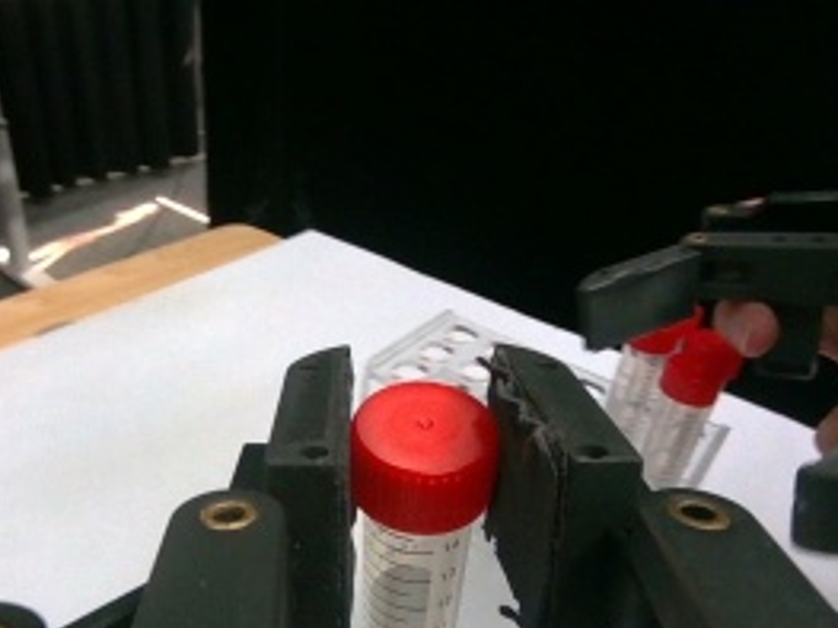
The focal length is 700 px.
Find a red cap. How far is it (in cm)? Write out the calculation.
Position in the image: (425, 428)
Edge pixels: (423, 384), (423, 533)
Apparent size = 533 - 384 = 149 px
True size ≈ 2.1 cm
Depth = focal length * true size / apparent size = 700 * 2.1 / 149 = 9.9 cm
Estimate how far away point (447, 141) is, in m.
1.16
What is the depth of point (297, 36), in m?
1.31
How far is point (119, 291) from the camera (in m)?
0.56
